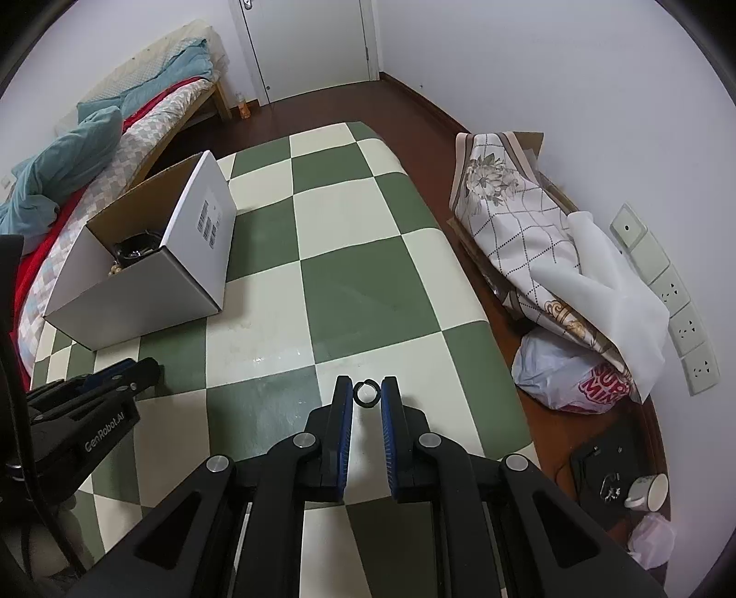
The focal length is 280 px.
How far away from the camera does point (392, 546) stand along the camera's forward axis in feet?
0.350

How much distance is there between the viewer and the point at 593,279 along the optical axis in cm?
36.3

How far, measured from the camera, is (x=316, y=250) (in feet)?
0.664

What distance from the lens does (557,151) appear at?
54.7cm

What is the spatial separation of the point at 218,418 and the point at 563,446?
669 millimetres

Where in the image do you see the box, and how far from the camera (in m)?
(152,285), 0.142 m

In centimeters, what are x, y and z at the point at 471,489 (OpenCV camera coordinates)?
(2.5, 4.2, 5.4)

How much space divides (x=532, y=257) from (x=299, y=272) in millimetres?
461

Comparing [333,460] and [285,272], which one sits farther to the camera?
[285,272]

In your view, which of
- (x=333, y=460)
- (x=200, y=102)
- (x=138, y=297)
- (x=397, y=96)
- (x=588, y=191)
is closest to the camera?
(x=333, y=460)

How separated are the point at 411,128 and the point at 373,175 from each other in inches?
48.59

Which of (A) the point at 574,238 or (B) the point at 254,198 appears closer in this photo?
(B) the point at 254,198

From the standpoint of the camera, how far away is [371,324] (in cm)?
16.9

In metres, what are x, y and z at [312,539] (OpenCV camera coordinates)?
(-0.028, 0.119, 0.111)

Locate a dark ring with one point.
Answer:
(366, 393)

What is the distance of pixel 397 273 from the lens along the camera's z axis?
0.185m

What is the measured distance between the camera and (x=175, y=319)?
176 millimetres

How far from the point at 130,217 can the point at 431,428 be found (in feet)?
1.053

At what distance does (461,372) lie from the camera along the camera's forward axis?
14.9cm

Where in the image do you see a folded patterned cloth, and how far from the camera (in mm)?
(520, 221), 485 mm
